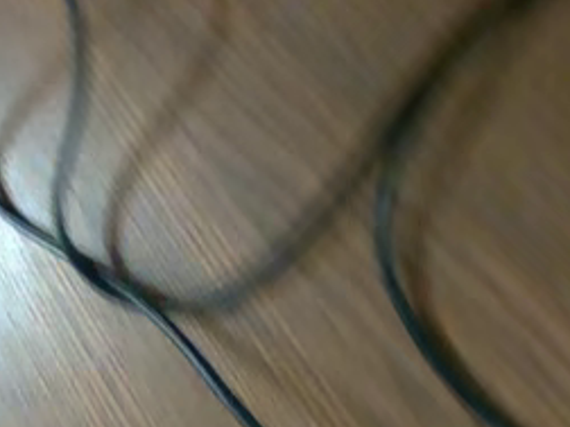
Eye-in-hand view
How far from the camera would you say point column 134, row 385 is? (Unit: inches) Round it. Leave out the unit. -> 8
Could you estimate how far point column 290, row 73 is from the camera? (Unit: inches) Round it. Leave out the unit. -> 8
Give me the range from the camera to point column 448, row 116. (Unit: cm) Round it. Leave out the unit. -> 19
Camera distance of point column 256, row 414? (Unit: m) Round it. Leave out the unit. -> 0.18
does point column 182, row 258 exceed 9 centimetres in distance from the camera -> yep
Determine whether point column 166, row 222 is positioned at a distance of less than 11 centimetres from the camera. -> nope
